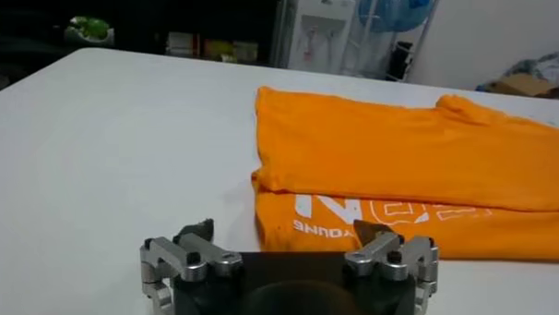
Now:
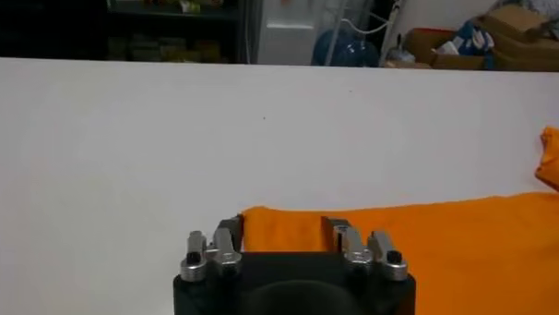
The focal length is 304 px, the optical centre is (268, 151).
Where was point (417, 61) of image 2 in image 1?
hidden
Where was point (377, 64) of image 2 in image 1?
hidden
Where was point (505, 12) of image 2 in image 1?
[516, 79]
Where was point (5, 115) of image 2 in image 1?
[110, 70]
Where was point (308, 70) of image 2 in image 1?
[303, 73]
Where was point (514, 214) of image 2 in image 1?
[424, 142]
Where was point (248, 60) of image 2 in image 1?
hidden
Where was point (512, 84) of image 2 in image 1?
[465, 96]
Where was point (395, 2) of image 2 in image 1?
[407, 65]
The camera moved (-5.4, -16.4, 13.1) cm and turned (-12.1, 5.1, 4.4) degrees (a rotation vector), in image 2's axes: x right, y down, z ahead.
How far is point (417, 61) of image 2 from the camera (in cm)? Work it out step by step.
Match in image 1: hidden, so can't triangulate
Depth: about 189.4 cm
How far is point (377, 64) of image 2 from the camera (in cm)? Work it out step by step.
Match in image 1: hidden, so can't triangulate
Depth: about 167.3 cm
